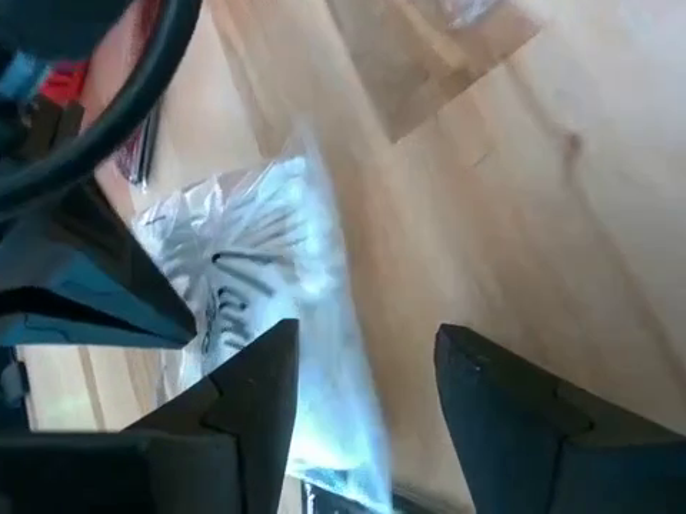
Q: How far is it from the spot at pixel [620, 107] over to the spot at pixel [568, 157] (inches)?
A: approximately 0.5 inches
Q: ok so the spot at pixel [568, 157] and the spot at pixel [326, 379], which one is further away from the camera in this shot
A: the spot at pixel [326, 379]
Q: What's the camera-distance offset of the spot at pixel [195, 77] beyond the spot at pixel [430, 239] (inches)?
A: approximately 2.4 inches
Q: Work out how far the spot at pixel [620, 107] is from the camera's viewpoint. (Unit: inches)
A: approximately 3.3 inches
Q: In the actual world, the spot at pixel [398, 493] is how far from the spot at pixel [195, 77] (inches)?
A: approximately 6.2 inches
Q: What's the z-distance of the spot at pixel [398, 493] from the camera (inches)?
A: approximately 4.8 inches
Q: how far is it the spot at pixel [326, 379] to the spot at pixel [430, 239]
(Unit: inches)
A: approximately 1.9 inches
